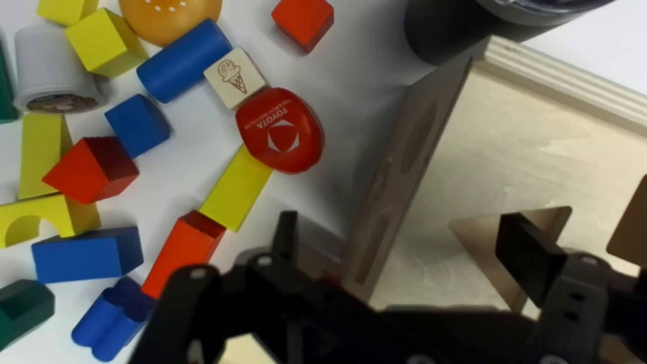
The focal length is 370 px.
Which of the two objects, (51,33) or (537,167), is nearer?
(537,167)

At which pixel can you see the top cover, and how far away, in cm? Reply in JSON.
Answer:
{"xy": [505, 161], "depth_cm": 14.1}

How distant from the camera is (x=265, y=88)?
9.58 inches

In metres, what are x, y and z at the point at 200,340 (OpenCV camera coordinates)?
(-0.030, 0.038, 0.089)

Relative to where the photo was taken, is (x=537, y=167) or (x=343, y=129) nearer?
(x=537, y=167)

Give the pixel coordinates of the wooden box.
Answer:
[404, 167]

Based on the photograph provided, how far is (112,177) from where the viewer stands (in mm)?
240

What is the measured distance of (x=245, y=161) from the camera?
0.852ft

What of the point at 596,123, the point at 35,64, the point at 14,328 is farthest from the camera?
the point at 14,328

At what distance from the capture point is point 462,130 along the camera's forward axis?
0.454 ft

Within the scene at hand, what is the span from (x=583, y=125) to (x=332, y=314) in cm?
12.1

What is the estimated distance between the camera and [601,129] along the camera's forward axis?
0.14m

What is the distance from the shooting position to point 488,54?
129 mm

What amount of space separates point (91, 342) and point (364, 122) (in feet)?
0.79

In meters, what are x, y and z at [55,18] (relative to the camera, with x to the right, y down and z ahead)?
(-0.181, -0.110, 0.248)

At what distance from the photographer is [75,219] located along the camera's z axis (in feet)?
0.83

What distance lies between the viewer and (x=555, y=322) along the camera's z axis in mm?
81

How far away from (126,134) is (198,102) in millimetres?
52

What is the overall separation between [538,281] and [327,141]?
0.560ft
